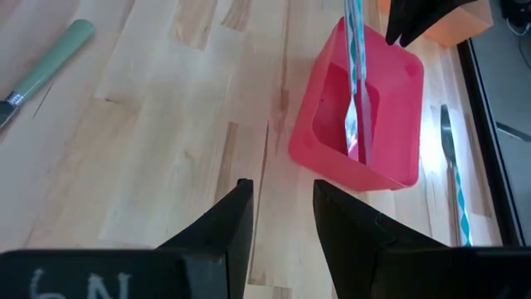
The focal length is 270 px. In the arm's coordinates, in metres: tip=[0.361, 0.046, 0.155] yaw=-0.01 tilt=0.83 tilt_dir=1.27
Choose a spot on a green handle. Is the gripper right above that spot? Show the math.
Green handle: pixel (80, 30)
Spot straight below the gripper: (223, 236)
Offset right in the picture ≈ -0.158 m
Offset up in the picture ≈ 0.184 m
Picture right, in the arm's axes = (cos(yaw), sin(yaw)) = (cos(-0.01), sin(-0.01)) = (1.000, -0.010)
Picture up, in the arm's axes = (-sin(yaw), cos(yaw)) = (0.010, 1.000)
Move = offset right × picture right + offset up × picture up = -0.158 × (1.000, -0.010) + 0.184 × (0.010, 1.000) = (-0.156, 0.186) m
New position = tip + move = (0.361, 0.046) + (-0.156, 0.186) = (0.205, 0.232) m
Length of the move = √((-0.156)² + 0.186²) = 0.243 m
Lined up (within 0.02 m)? 0.243 ≥ 0.02, so no
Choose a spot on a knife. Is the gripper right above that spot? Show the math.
Knife: pixel (446, 138)
Spot straight below the gripper: (223, 236)
Offset right in the picture ≈ 0.330 m
Offset up in the picture ≈ 0.154 m
Picture right, in the arm's axes = (cos(yaw), sin(yaw)) = (cos(-0.01), sin(-0.01)) = (1.000, -0.010)
Picture up, in the arm's axes = (-sin(yaw), cos(yaw)) = (0.010, 1.000)
Move = offset right × picture right + offset up × picture up = 0.330 × (1.000, -0.010) + 0.154 × (0.010, 1.000) = (0.332, 0.151) m
New position = tip + move = (0.361, 0.046) + (0.332, 0.151) = (0.693, 0.197) m
Length of the move = √(0.332² + 0.151²) = 0.365 m
Lined up (within 0.02 m)? 0.365 ≥ 0.02, so no
